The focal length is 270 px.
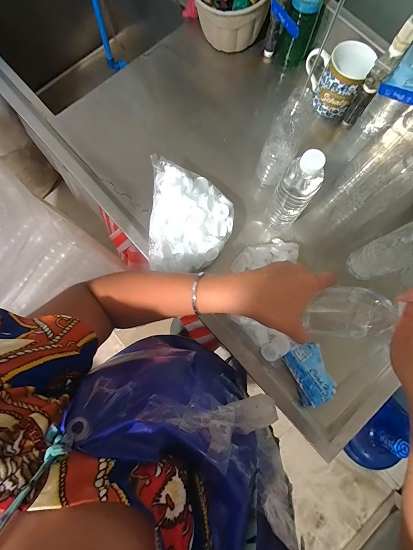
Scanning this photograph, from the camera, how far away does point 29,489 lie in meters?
0.158

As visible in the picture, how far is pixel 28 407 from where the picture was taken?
0.194m

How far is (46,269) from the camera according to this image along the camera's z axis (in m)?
0.463

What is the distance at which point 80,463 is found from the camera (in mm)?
180

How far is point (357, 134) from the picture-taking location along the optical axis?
601 millimetres

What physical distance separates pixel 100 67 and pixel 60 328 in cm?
126.8

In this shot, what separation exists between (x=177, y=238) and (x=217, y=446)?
36.8 centimetres

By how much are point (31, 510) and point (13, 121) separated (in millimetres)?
1369

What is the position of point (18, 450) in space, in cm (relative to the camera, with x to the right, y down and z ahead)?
(-12.2, 11.4, 17.3)

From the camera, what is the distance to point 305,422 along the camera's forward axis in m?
0.489

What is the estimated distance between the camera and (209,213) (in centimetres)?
50.1

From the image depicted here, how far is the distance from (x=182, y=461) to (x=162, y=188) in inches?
17.37

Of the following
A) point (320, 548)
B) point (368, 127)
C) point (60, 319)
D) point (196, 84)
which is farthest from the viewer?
point (320, 548)

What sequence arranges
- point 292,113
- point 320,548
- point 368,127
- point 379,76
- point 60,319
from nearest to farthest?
point 60,319 < point 292,113 < point 379,76 < point 368,127 < point 320,548

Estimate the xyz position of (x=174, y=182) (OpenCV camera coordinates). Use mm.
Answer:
(-61, -175, 504)

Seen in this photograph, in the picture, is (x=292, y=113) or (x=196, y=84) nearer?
(x=292, y=113)

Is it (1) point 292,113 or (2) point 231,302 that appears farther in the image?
(1) point 292,113

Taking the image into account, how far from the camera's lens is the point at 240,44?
61.9 cm

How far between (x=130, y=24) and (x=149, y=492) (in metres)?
1.393

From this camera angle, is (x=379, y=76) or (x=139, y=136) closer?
(x=379, y=76)

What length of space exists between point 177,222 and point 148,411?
0.353 metres

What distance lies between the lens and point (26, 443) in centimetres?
17.6

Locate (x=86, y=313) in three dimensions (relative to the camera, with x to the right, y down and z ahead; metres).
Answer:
(-0.151, 0.049, 0.333)
